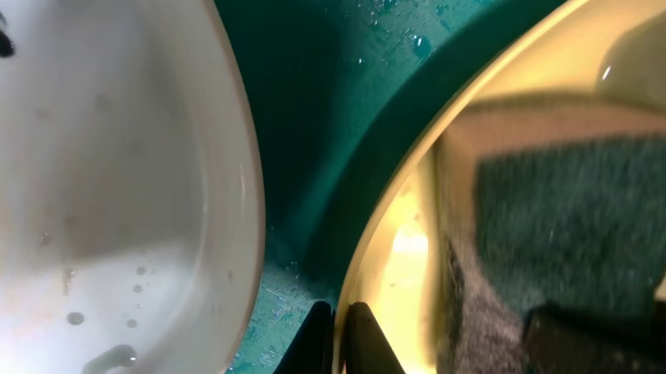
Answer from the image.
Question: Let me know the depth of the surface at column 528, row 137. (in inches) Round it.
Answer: The camera is 3 inches from the surface at column 528, row 137.

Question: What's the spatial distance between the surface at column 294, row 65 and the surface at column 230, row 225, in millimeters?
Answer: Estimated: 37 millimeters.

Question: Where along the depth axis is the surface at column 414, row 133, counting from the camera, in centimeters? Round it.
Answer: Roughly 9 centimeters from the viewpoint.

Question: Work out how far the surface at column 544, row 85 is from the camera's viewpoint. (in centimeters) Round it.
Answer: Roughly 8 centimeters from the viewpoint.

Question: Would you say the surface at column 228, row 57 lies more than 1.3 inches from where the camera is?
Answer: Yep

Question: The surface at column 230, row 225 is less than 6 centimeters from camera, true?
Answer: Nope

